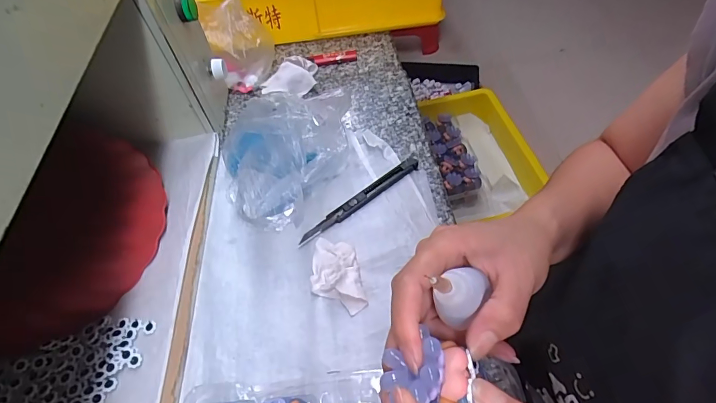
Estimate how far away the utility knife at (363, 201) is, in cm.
44.5
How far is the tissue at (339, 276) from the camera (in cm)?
39.0
